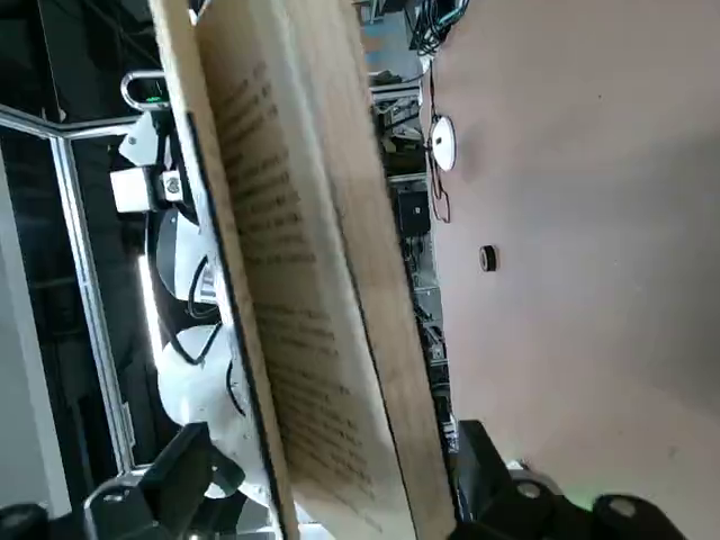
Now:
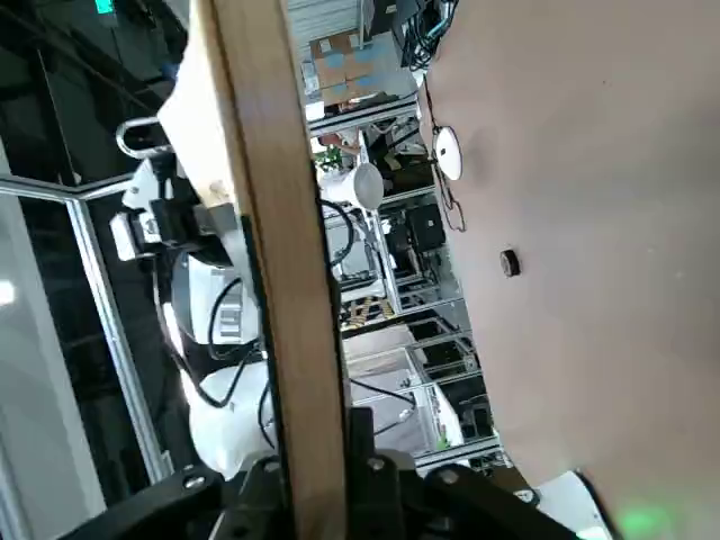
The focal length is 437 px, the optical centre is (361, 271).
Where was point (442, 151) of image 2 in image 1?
[438, 140]
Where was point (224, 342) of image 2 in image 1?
[203, 301]
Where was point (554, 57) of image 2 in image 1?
[557, 64]
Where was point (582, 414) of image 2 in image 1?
[534, 409]
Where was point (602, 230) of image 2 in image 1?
[577, 237]
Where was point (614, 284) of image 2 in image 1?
[581, 290]
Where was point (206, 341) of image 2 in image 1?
[186, 298]
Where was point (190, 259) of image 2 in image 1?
[179, 216]
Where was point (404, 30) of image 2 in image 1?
[417, 13]
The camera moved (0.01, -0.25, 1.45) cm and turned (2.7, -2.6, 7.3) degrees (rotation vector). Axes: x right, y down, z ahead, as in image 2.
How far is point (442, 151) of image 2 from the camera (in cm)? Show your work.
Match in image 1: (438, 140)
Lens distortion: small
Without the rotation = (438, 140) rotated by (-2.7, 2.6, -7.3) degrees = (441, 151)
Parallax in x = 441 − 442 = -1 px, too small to triangulate
Depth ≈ 113.9 cm
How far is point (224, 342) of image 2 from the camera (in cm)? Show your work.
Match in image 1: (203, 301)
Lens distortion: small
Without the rotation = (203, 301) rotated by (-2.7, 2.6, -7.3) degrees = (231, 340)
Parallax in x = 231 − 224 = 7 px, too small to triangulate
Depth ≈ 45.3 cm
